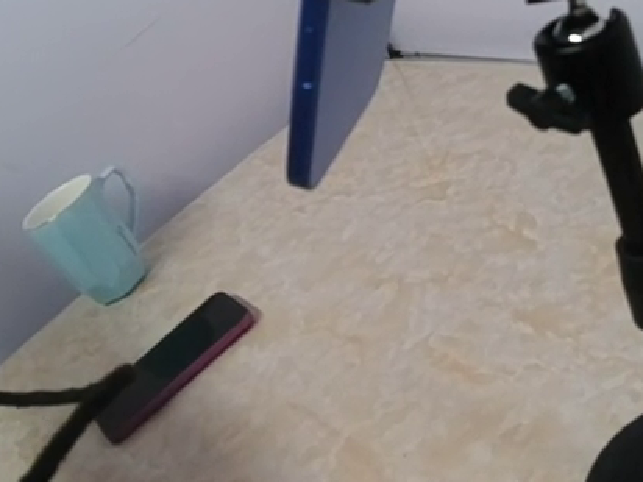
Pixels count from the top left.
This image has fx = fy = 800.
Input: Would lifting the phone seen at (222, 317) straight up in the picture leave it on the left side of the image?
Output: Yes.
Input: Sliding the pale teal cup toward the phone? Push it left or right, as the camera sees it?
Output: Right.
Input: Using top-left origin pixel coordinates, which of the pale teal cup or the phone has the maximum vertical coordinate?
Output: The phone.
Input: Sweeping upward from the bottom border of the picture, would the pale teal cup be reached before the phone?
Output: No.
